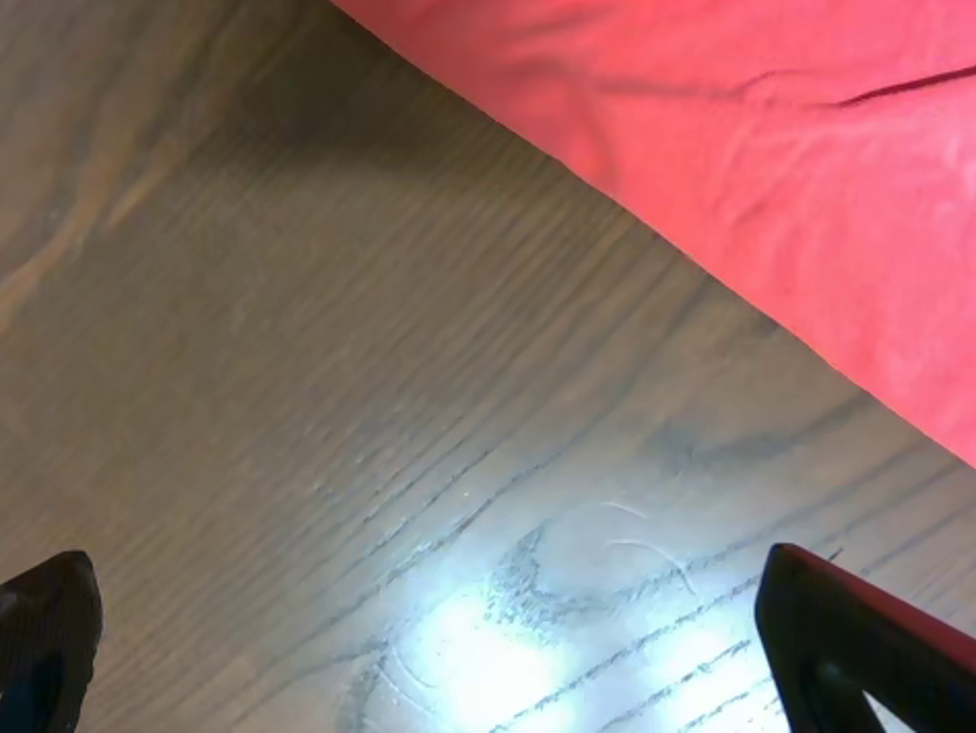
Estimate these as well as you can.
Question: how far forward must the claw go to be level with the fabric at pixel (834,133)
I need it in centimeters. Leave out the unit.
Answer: 15.1

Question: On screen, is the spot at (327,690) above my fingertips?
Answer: no

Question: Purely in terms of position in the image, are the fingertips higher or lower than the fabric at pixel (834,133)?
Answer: lower

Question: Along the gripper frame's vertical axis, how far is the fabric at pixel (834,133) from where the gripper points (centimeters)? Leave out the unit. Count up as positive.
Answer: 4.9

